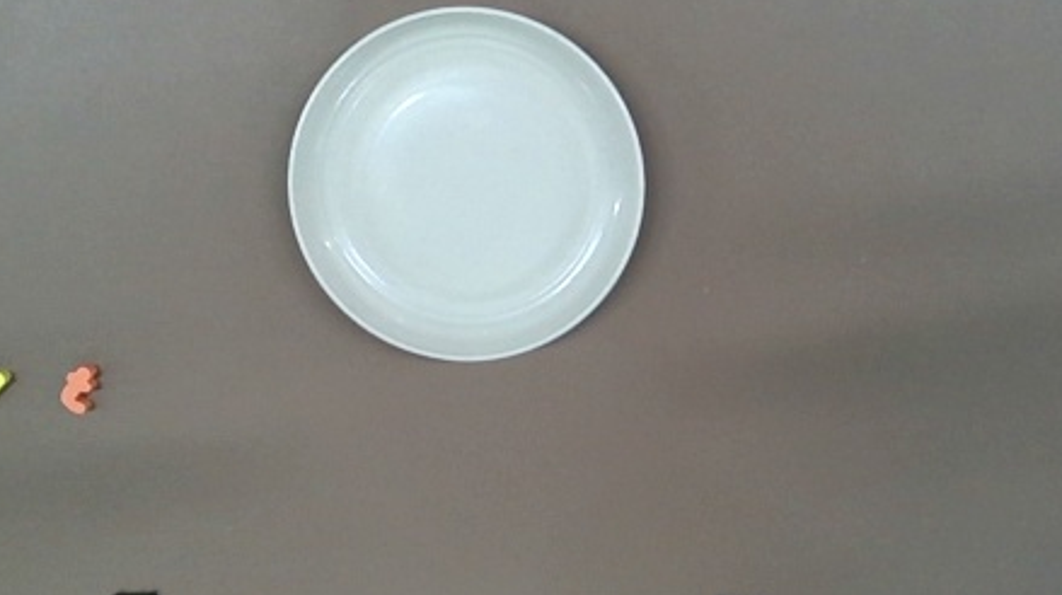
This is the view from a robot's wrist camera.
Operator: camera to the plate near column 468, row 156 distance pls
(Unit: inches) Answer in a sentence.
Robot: The z-distance from the camera to the plate near column 468, row 156 is 21.1 in.
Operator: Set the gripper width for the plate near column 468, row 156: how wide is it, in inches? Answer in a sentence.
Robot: The breadth of the plate near column 468, row 156 is about 7.7 in.
